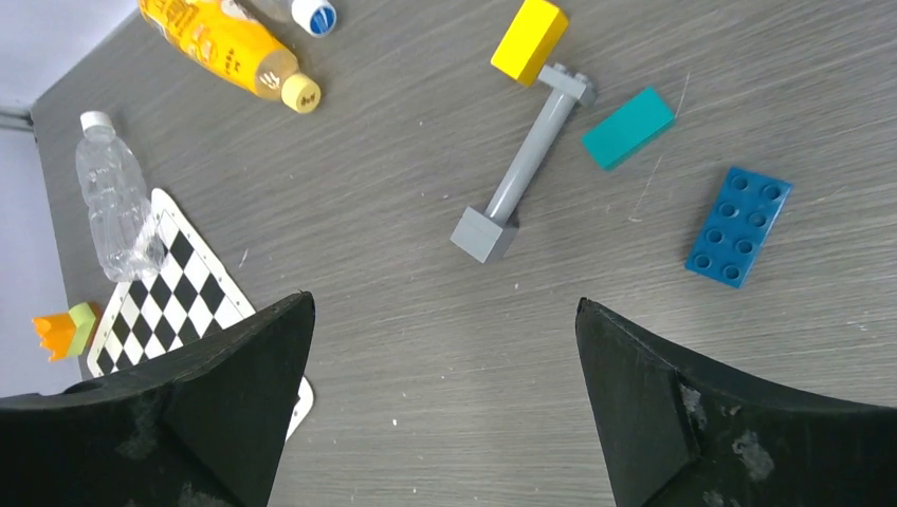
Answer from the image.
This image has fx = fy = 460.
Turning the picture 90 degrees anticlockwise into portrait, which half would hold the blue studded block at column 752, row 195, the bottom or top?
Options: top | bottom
top
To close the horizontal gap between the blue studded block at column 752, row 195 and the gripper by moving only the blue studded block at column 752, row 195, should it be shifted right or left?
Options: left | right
left
